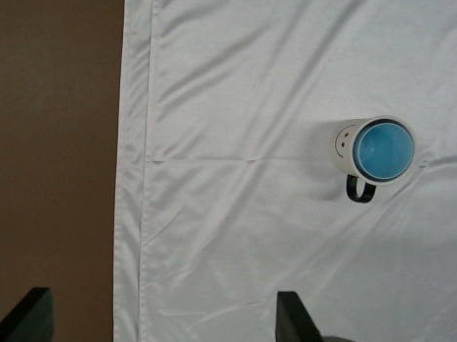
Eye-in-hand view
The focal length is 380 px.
How much jaw opening does the small light-blue plastic cup require? No need to be exact.
roughly 8 cm
Give me the range from the camera to the creased white cloth. No need to be exact.
roughly 58 cm
Give the depth of the small light-blue plastic cup relative to the camera. No need to be exact.
roughly 52 cm
